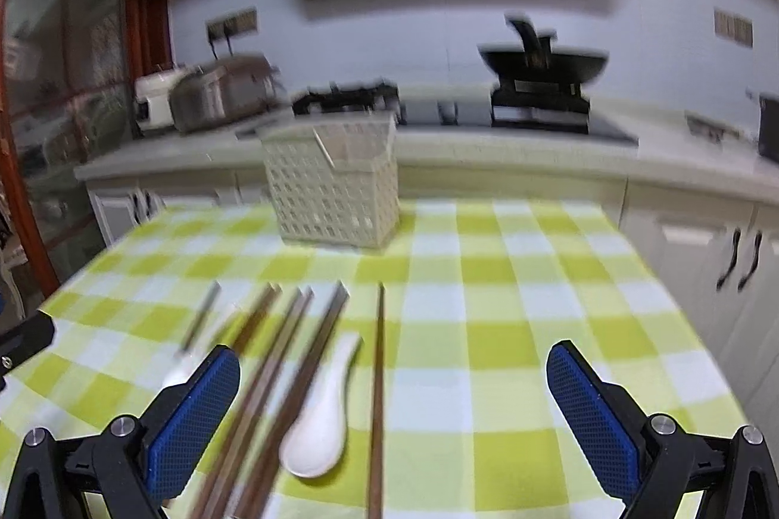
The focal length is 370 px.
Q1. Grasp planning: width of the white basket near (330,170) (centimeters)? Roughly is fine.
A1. 16

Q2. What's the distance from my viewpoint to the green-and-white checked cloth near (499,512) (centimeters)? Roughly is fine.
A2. 16

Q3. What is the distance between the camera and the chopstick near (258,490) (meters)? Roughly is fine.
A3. 0.18

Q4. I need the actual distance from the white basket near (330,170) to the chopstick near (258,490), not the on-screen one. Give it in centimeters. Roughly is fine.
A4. 32

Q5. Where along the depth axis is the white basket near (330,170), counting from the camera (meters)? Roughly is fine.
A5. 0.40

